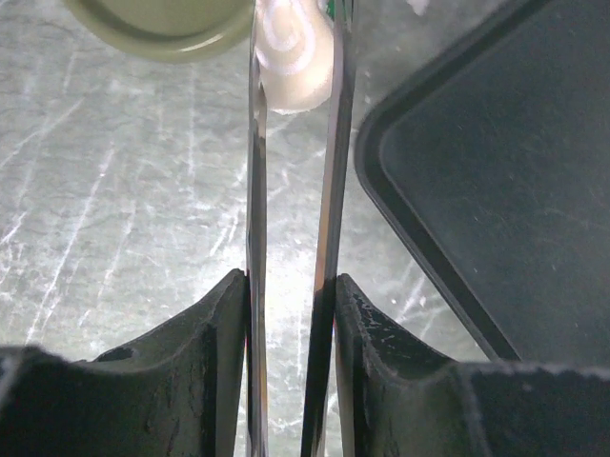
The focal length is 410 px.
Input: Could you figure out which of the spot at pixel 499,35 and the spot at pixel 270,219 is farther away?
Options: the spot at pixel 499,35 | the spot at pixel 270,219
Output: the spot at pixel 270,219
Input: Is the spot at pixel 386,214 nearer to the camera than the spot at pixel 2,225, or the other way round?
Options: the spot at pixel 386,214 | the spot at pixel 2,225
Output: the spot at pixel 386,214
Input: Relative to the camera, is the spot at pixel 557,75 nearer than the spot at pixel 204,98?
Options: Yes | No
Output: Yes
